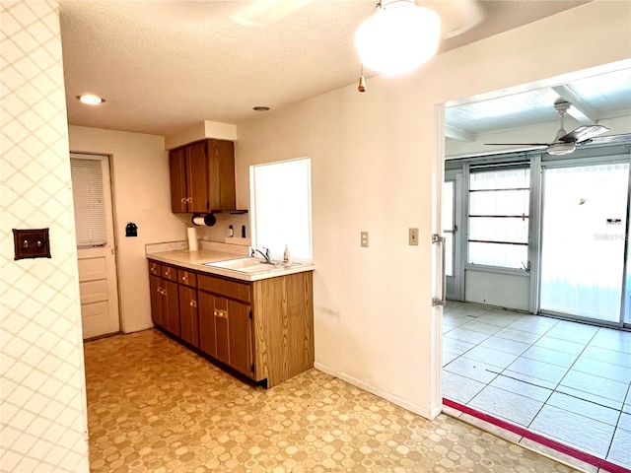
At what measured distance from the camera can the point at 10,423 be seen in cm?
142

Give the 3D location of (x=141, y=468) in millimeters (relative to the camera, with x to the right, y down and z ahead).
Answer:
(-951, 1268, 1926)

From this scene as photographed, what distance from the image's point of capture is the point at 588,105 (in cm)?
342

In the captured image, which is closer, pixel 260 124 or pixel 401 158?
pixel 401 158

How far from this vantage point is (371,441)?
83.0 inches

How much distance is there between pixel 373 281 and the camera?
8.52 feet

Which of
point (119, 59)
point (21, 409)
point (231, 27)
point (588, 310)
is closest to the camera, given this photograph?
point (21, 409)

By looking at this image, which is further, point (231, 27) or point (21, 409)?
point (231, 27)

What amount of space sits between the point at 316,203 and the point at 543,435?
2.19m

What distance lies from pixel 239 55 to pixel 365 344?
214cm

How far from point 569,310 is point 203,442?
14.9ft

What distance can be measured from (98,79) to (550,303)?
5414 mm

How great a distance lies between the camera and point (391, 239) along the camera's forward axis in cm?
246

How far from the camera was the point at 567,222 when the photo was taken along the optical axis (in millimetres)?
4398

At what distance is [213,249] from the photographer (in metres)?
4.30

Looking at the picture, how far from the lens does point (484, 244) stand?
17.0 ft

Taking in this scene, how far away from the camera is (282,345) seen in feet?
9.39

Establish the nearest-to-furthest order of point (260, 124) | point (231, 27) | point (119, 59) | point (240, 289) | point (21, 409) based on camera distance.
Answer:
point (21, 409)
point (231, 27)
point (119, 59)
point (240, 289)
point (260, 124)

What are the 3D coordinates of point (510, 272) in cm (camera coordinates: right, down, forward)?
(269, 50, 486)

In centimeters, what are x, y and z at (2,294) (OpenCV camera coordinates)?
(-124, 23, 140)

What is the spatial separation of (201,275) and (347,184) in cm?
156

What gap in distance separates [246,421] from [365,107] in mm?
2308

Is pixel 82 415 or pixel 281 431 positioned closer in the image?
pixel 82 415
